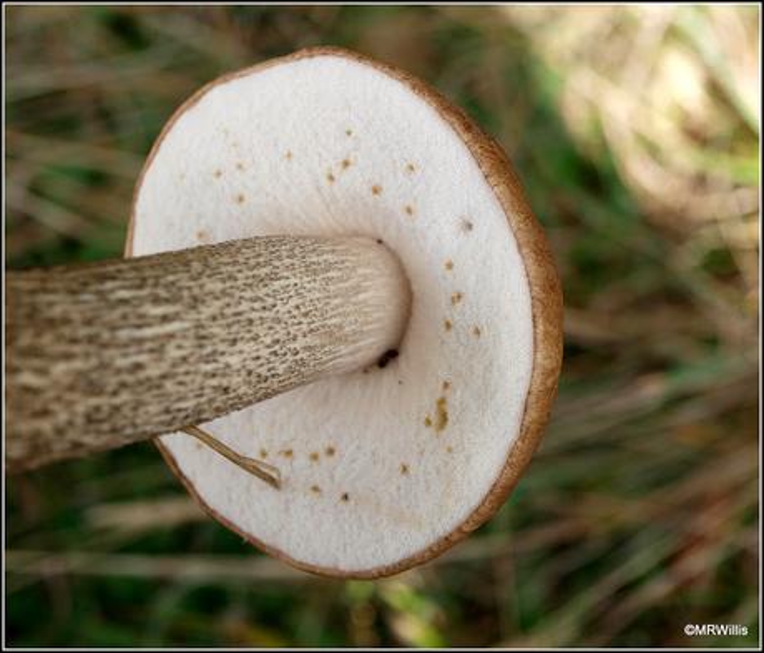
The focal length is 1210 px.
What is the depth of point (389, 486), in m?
0.191
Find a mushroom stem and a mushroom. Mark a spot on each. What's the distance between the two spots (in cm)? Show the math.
Mushroom stem: pixel (188, 336), depth ~ 16.6 cm
Mushroom: pixel (309, 318), depth ~ 18.5 cm
Gap in the image plane ~ 1.6 cm
Depth gap = 18.5 - 16.6 = 1.9 cm
Distance = sqrt(gap in the image plane**2 + depth gap**2) = sqrt(1.6**2 + 1.9**2) = 2.5 cm
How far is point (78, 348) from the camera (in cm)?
15.5
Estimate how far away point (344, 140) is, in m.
0.189
